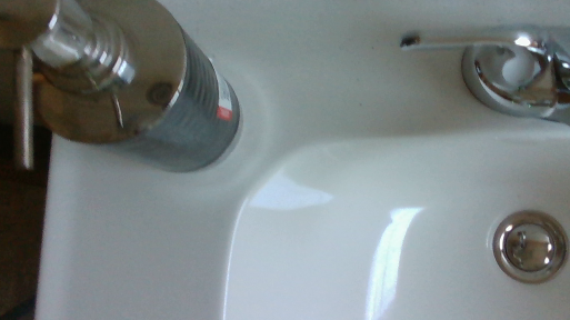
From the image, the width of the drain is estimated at 5.6 cm.
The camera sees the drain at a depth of 51.5 cm.
